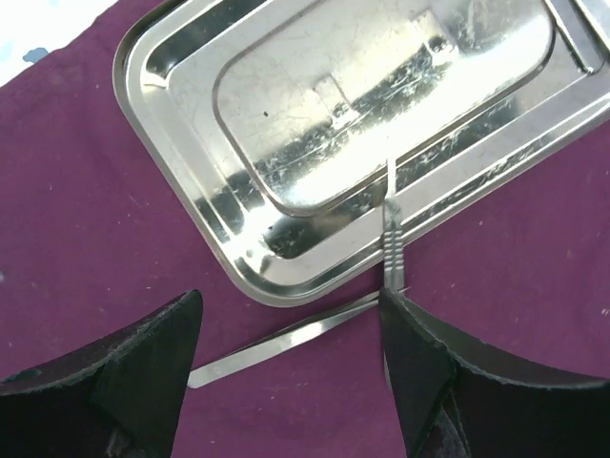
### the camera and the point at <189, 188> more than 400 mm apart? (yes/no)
No.

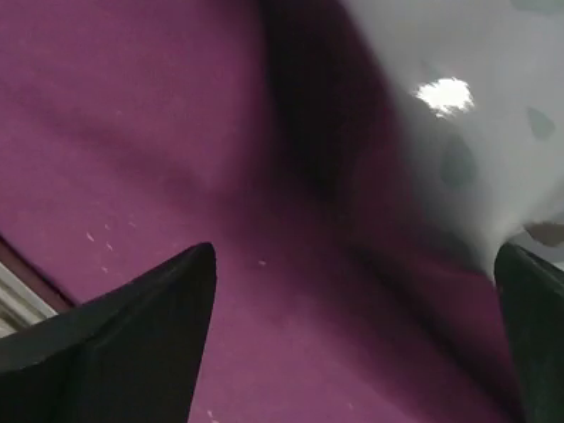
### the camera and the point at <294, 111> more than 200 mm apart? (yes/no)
No.

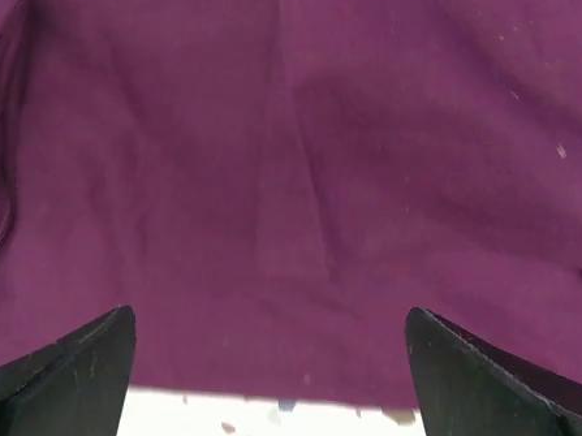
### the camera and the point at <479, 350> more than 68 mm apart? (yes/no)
Yes.

